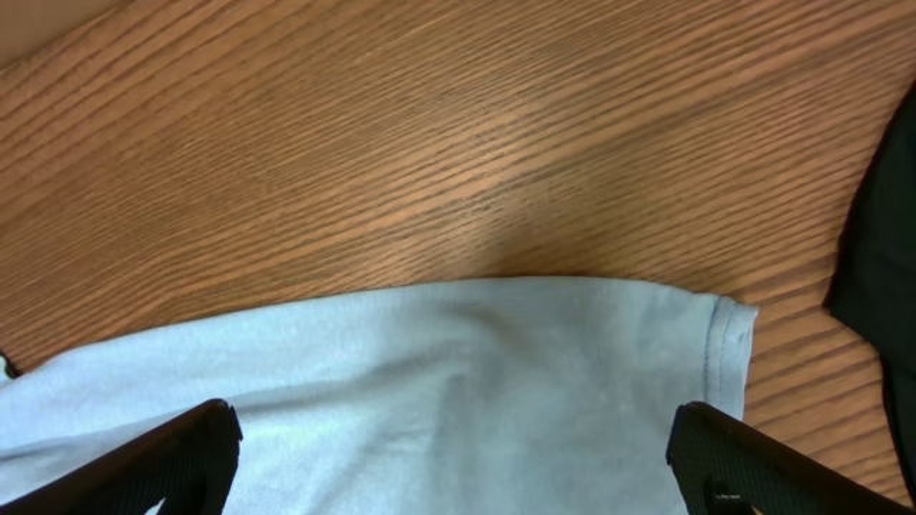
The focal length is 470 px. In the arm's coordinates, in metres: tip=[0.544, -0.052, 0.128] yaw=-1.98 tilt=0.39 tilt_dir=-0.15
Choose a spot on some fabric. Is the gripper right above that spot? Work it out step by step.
Fabric: at (465, 395)
Spot straight below the gripper: (482, 314)
Offset right in the picture ≈ -0.008 m
Offset up in the picture ≈ -0.040 m
Picture right, in the arm's axes = (cos(yaw), sin(yaw)) = (cos(-1.98), sin(-1.98)) = (-0.398, -0.917)
Picture up, in the arm's axes = (-sin(yaw), cos(yaw)) = (0.917, -0.398)
Move = offset right * picture right + offset up * picture up = -0.008 * (-0.398, -0.917) + (-0.040) * (0.917, -0.398) = (-0.033, 0.023) m
Goal = tip + move = (0.544, -0.052) + (-0.033, 0.023) = (0.511, -0.029) m
Length of the move = sqrt((-0.033)^2 + 0.023^2) = 0.040 m
Lined up (within 0.02 m)? 0.040 >= 0.02, so no
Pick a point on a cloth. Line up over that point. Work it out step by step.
Cloth: at (869, 302)
Spot straight below the gripper: (482, 314)
Offset right in the picture ≈ 0.164 m
Offset up in the picture ≈ 0.011 m
Picture right, in the arm's axes = (cos(yaw), sin(yaw)) = (cos(-1.98), sin(-1.98)) = (-0.398, -0.917)
Picture up, in the arm's axes = (-sin(yaw), cos(yaw)) = (0.917, -0.398)
Move = offset right * picture right + offset up * picture up = 0.164 * (-0.398, -0.917) + 0.011 * (0.917, -0.398) = (-0.055, -0.155) m
Goal = tip + move = (0.544, -0.052) + (-0.055, -0.155) = (0.489, -0.207) m
Length of the move = sqrt((-0.055)^2 + (-0.155)^2) = 0.164 m
Lined up before moving (within 0.02 m)? 0.164 >= 0.02, so no
